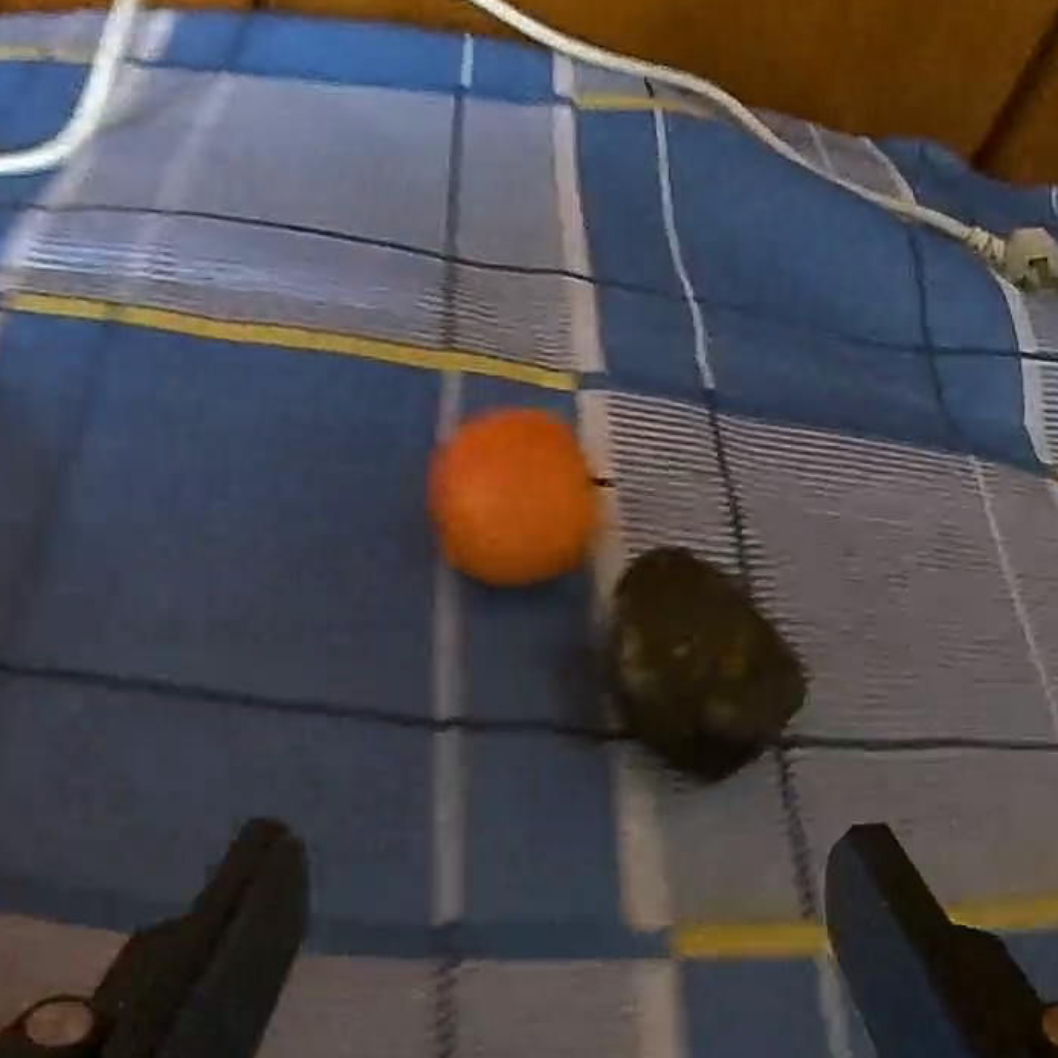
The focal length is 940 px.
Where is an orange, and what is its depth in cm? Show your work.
Position in the image: (507, 481)
Opposite edges: (485, 414), (536, 580)
Apparent span = √((536 - 485)² + (580 - 414)²) = 174 px
Physical span ≈ 3.8 cm
Distance = focal length · physical span / apparent span = 940 · 3.8 / 174 = 20.5 cm
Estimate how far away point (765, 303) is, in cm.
31.0
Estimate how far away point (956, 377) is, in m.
0.314
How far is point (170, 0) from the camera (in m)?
0.346
